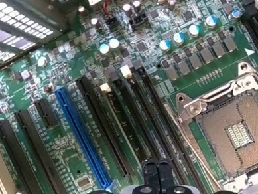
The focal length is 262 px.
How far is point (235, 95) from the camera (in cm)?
20.9
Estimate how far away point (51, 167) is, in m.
0.225
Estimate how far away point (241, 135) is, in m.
0.211
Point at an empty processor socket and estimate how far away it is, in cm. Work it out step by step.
Pixel: (239, 133)
Opposite edges: (223, 103), (256, 167)
Size in the image = √((256 − 223)² + (167 − 103)²) = 72 px
Real size ≈ 5.8 cm
Distance = focal length × real size / size in the image = 262 × 5.8 / 72 = 21.1 cm
